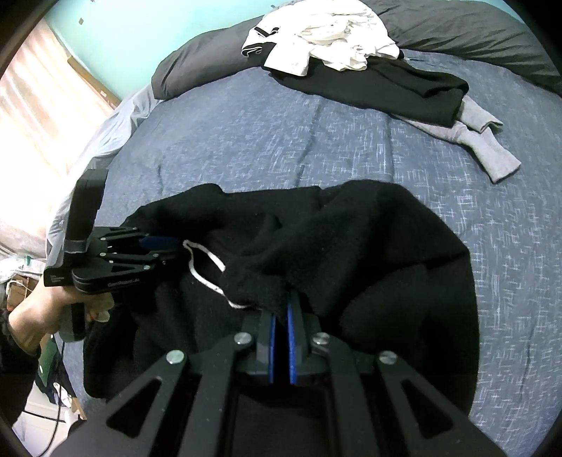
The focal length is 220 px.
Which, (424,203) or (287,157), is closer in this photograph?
(424,203)

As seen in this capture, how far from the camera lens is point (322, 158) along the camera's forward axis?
26.0cm

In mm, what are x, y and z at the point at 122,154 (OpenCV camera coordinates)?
(-704, -342, 734)

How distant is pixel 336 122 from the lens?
0.29 meters

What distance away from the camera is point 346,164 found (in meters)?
0.24

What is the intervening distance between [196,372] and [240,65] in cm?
81.5

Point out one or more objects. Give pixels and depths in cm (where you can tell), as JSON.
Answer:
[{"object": "dark grey duvet roll", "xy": [474, 32]}, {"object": "black garment", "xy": [386, 83], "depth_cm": 28.0}, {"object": "grey sleeve", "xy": [487, 147]}, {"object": "bright curtained window", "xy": [35, 105]}, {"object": "drawstring", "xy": [199, 275]}]

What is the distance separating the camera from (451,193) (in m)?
0.17

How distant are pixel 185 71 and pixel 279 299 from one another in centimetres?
98.2

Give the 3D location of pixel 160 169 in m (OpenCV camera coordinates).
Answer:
(-0.279, -0.142, 0.436)

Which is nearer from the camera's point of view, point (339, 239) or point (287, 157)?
point (339, 239)

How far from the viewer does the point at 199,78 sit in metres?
0.67

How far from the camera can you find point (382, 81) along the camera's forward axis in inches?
11.25

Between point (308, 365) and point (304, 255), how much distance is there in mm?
72

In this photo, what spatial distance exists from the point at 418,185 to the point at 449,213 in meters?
0.04

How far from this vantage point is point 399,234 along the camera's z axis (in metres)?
0.13

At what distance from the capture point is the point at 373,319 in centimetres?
11.1

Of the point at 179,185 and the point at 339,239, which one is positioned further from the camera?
the point at 179,185
